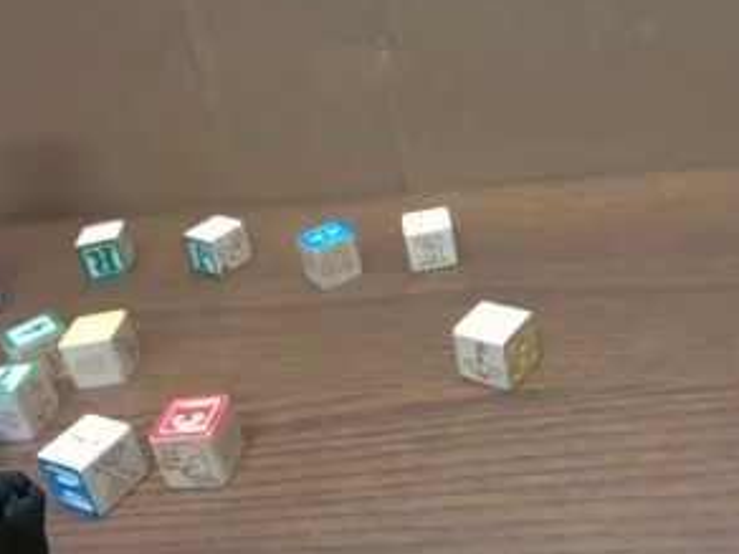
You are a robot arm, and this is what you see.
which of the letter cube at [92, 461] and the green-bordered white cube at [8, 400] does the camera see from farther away The green-bordered white cube lies farther out.
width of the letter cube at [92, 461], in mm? Roughly 42 mm.
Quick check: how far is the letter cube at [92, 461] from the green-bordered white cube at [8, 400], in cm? Just about 9.1 cm.
